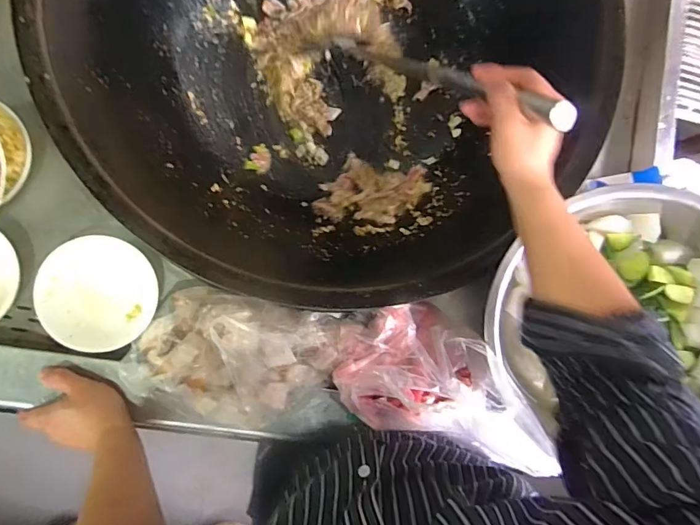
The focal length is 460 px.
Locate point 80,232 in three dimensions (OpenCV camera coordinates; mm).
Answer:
(-389, -43, 650)

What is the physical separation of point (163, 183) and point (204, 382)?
0.957ft

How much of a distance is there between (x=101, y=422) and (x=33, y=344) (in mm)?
166

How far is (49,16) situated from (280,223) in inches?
16.38

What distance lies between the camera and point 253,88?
2.838 feet

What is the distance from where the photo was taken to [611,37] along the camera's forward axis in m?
0.686

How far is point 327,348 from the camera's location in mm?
615

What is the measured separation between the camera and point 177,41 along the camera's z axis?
78.1 cm

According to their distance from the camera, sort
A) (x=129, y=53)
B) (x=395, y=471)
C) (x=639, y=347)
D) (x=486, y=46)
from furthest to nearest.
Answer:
1. (x=486, y=46)
2. (x=129, y=53)
3. (x=395, y=471)
4. (x=639, y=347)

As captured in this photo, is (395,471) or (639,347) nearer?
(639,347)

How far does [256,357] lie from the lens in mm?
565

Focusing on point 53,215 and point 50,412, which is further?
point 53,215

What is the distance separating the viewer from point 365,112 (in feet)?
2.907

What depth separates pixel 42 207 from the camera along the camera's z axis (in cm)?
63.1

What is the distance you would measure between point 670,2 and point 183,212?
842mm

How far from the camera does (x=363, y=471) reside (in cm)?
43.0

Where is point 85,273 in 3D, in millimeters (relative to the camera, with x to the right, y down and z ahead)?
(-359, 15, 613)

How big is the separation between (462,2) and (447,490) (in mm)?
821

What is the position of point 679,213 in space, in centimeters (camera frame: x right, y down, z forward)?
(45.4, -6.7, 65.2)

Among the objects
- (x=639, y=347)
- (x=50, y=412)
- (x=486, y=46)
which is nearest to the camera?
(x=639, y=347)

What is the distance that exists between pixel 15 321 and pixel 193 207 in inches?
11.32

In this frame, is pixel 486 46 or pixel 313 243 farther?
pixel 486 46

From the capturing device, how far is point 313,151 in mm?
868
